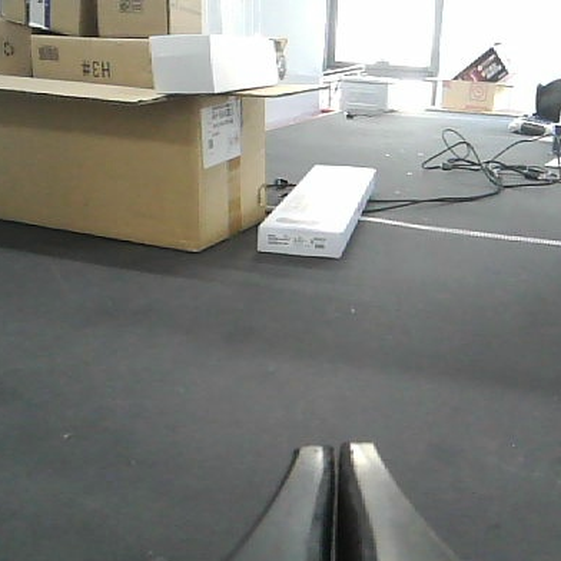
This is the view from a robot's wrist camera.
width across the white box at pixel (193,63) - 75 millimeters
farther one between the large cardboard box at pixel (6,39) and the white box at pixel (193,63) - The large cardboard box
